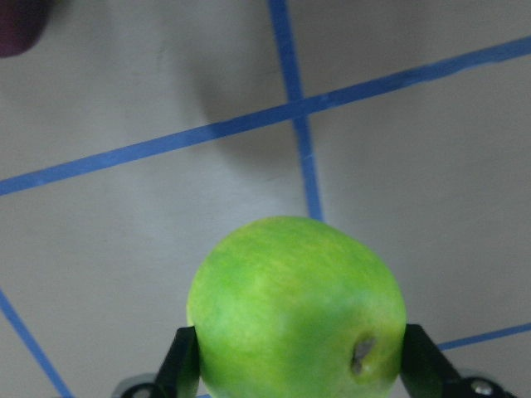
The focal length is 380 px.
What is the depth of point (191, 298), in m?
0.154
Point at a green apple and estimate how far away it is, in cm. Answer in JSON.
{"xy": [295, 310], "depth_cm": 13.2}
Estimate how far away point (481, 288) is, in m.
0.312
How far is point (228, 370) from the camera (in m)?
0.136
